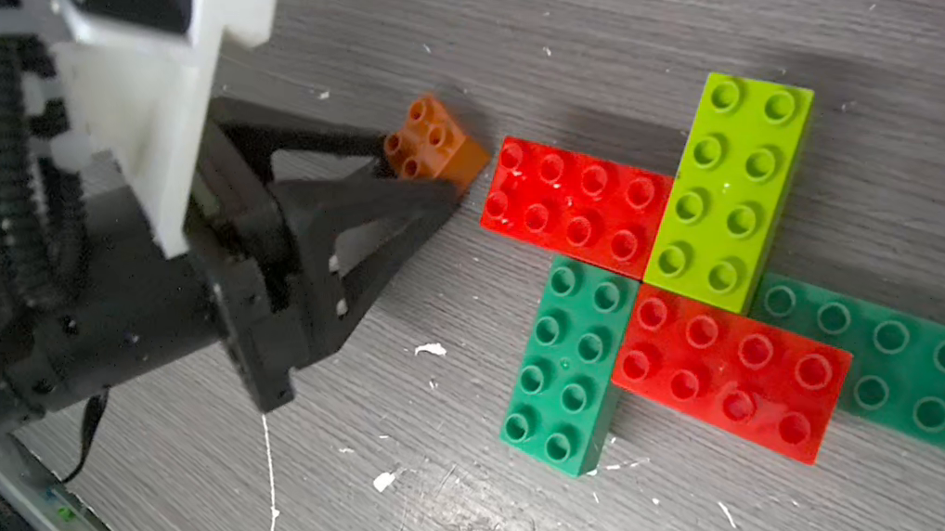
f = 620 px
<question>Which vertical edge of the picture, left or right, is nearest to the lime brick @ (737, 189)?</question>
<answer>right</answer>
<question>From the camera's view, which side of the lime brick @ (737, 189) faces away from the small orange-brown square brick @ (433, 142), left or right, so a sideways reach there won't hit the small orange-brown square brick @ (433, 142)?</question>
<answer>right</answer>
